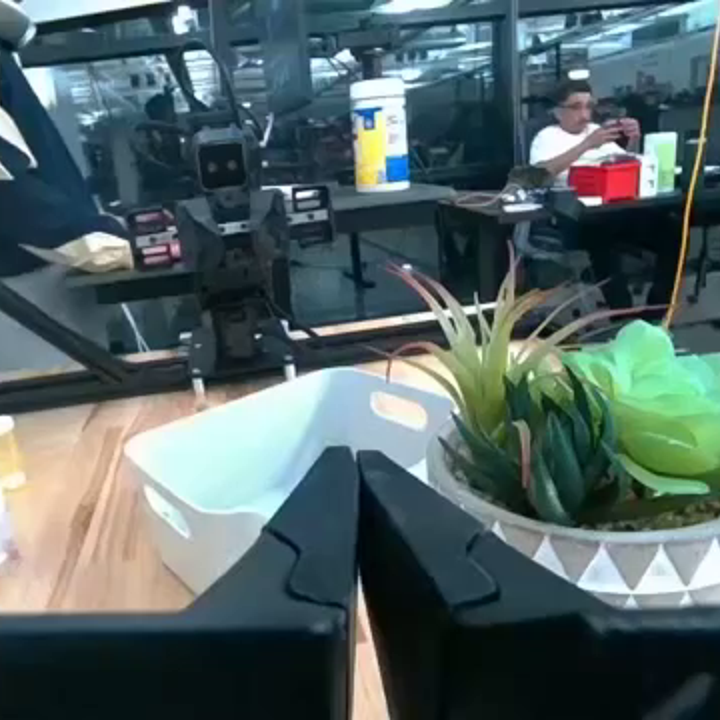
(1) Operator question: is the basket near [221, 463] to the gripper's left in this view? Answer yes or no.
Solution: yes
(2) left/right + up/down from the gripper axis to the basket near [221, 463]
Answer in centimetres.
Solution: left: 6.8 and down: 18.1
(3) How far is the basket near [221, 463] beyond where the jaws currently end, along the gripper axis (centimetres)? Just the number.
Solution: 32.5
